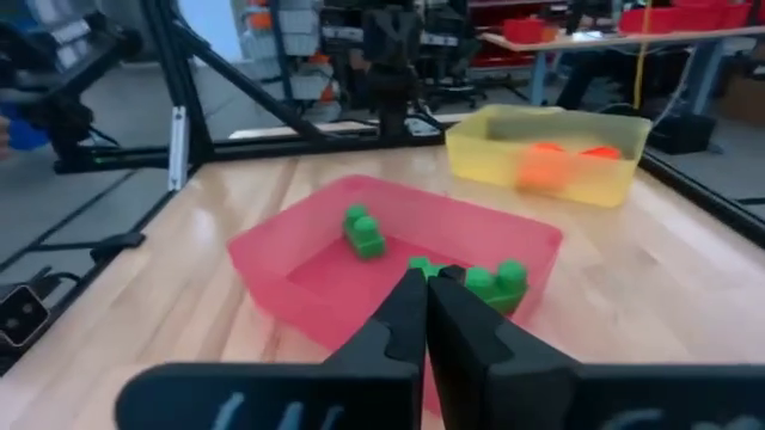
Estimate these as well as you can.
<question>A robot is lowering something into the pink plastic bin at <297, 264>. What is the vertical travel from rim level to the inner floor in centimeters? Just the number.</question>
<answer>6.4</answer>
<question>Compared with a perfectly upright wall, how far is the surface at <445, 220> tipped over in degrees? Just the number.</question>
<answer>6</answer>
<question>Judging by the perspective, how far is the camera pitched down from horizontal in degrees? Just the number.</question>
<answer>31</answer>
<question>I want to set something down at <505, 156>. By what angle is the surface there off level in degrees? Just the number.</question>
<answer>87</answer>
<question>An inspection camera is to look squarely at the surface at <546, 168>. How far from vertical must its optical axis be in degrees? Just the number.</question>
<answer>86</answer>
